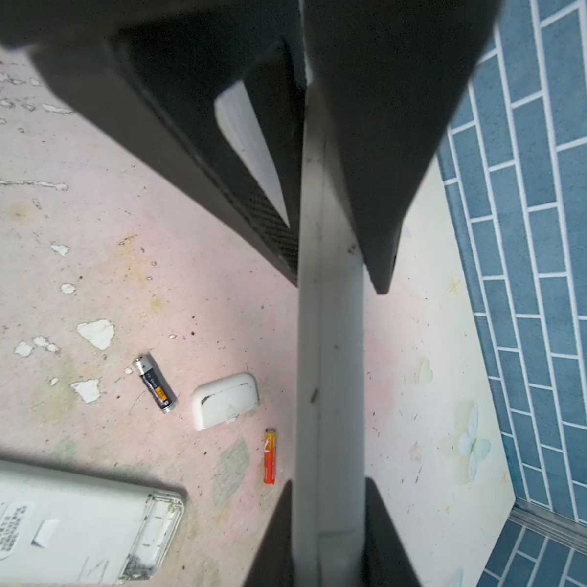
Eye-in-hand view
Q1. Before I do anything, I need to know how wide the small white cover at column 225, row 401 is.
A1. 3.3 cm.

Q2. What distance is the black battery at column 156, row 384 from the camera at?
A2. 23.8 cm.

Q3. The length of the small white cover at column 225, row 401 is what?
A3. 5.4 cm.

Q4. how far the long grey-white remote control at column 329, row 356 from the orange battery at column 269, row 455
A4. 26.1 cm.

